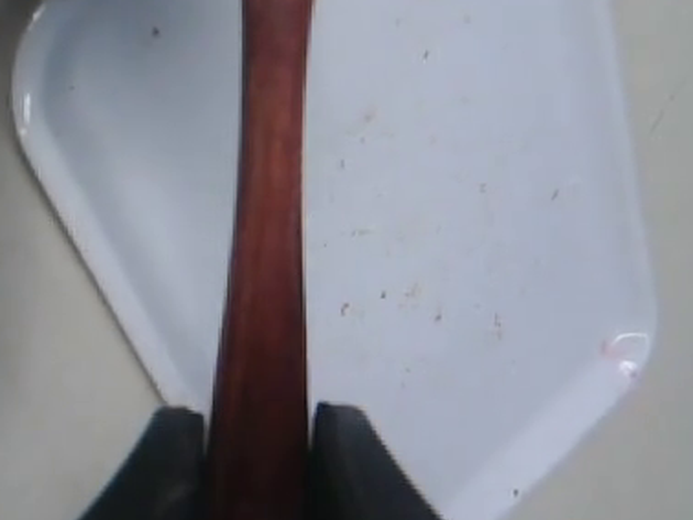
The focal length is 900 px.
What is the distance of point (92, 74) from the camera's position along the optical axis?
0.21 meters

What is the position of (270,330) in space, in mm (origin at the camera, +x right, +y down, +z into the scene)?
(-9, 9, 109)

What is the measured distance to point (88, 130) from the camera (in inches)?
8.36

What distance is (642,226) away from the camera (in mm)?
366

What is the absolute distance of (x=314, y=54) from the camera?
24.8 centimetres

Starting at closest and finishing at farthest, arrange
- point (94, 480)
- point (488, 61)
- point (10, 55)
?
point (10, 55) < point (94, 480) < point (488, 61)

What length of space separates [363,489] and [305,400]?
19 millimetres

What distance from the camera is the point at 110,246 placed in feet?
0.73

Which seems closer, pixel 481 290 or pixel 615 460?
pixel 481 290

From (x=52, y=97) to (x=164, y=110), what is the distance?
30mm

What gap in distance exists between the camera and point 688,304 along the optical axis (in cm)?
42.3

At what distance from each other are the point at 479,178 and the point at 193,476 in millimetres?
223

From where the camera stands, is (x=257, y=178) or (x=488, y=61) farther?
(x=488, y=61)

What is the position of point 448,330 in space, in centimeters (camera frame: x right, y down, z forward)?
(3.5, 2.4, 31.7)

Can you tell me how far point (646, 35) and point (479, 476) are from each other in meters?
0.18

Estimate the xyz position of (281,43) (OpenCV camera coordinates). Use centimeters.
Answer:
(-0.8, -2.6, 10.9)

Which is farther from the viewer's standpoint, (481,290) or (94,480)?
(481,290)

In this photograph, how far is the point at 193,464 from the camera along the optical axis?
0.10m

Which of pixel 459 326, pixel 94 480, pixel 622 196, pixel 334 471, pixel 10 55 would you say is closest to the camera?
pixel 334 471

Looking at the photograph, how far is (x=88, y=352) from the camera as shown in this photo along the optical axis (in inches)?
9.11

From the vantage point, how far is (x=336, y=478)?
0.10 meters

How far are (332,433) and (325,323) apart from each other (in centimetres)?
17.2

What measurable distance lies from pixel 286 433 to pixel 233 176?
141mm
